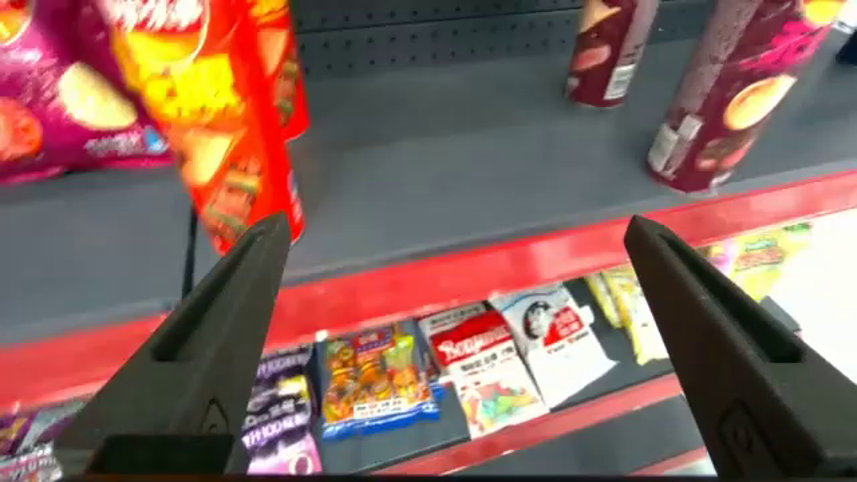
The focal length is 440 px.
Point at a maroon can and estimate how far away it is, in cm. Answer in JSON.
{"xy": [617, 20], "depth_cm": 40.4}
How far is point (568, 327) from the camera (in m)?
0.700
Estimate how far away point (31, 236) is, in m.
0.319
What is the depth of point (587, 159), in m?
0.389
